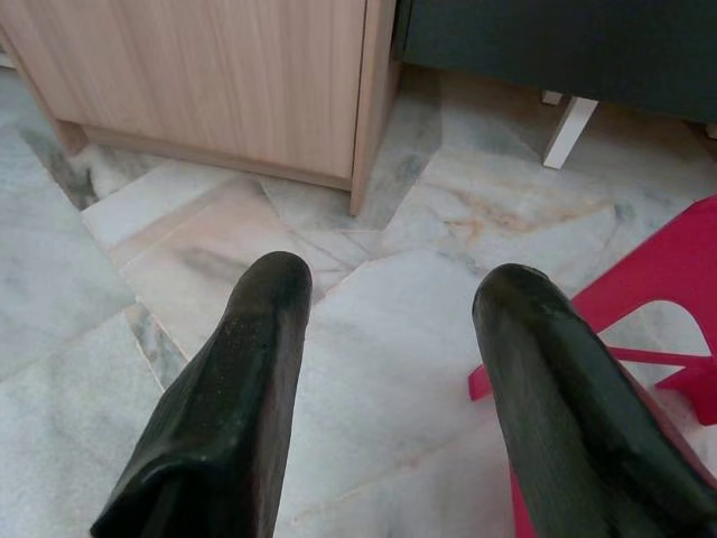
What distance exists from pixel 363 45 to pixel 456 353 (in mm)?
464

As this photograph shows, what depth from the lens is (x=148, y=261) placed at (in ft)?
2.526

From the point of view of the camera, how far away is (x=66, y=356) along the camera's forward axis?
0.666 m

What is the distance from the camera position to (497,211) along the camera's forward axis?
90.7cm

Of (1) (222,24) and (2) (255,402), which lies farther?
(1) (222,24)

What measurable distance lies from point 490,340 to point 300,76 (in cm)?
63.0

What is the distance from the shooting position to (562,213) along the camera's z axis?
3.016 feet

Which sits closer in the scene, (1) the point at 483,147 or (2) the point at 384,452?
(2) the point at 384,452

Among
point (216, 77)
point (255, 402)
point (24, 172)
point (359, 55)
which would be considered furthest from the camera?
point (24, 172)

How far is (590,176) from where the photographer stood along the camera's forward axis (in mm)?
990

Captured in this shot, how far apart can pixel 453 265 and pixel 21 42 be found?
0.777m

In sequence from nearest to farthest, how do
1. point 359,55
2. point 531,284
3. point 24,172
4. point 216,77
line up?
1. point 531,284
2. point 359,55
3. point 216,77
4. point 24,172

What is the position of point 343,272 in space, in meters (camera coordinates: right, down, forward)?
(-0.031, 0.004, 0.790)

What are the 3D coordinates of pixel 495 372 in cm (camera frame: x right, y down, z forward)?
(2.8, 2.1, 9.4)

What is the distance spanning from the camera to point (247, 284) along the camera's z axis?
0.087m

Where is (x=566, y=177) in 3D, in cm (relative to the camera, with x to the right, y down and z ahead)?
(44.3, -20.2, 98.5)

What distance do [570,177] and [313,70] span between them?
24.91 inches

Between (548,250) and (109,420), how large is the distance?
2.536ft

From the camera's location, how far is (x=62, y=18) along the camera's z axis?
652mm

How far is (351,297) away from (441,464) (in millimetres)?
289

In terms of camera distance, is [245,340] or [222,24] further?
[222,24]

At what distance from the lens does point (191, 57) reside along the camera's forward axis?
65.9 cm

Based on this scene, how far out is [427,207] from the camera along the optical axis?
0.898 meters
